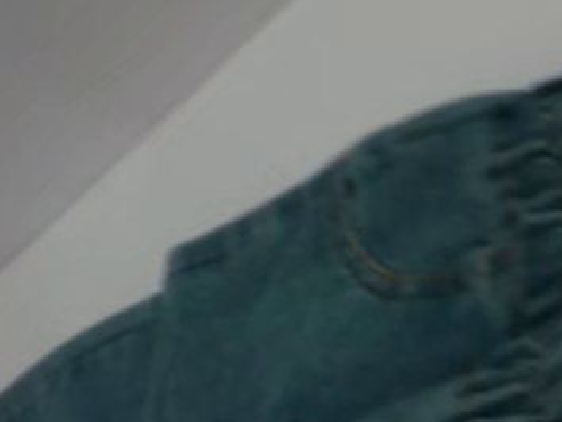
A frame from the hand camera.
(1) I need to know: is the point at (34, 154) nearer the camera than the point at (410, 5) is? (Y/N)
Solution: N
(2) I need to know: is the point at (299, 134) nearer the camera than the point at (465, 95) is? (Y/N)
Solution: N
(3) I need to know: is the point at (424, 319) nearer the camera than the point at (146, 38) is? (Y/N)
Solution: Y
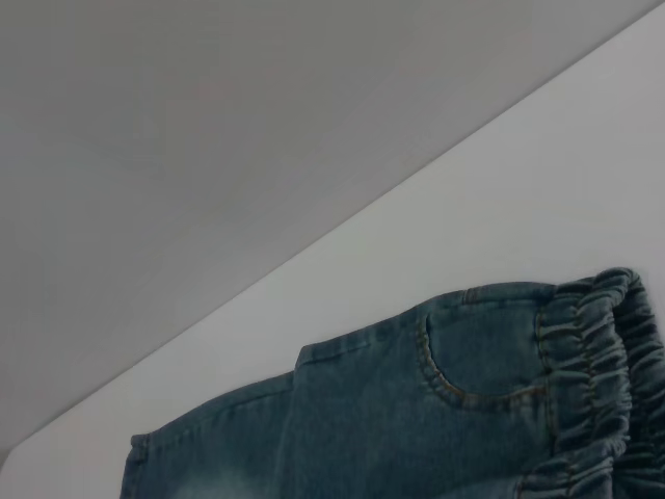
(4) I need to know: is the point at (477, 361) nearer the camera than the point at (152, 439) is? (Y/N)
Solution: Y
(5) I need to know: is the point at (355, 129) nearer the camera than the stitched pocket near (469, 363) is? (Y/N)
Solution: N
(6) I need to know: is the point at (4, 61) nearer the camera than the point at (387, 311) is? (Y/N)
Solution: Y
